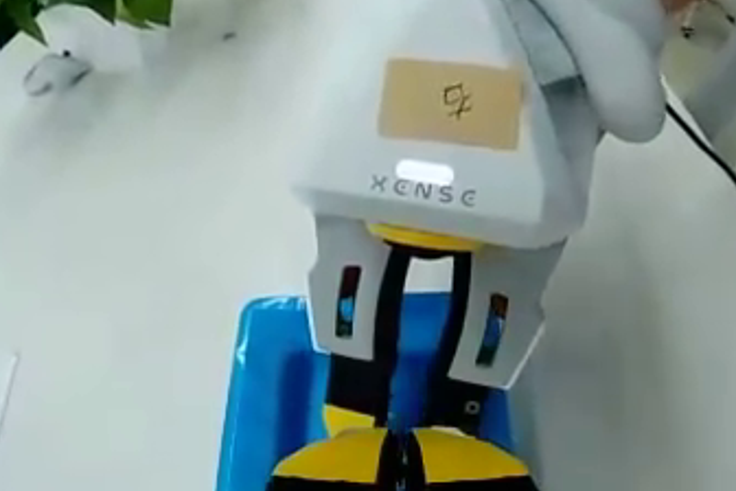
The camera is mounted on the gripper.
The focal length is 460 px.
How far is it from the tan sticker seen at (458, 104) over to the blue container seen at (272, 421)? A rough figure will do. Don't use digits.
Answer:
twenty centimetres
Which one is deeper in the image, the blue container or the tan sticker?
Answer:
the blue container
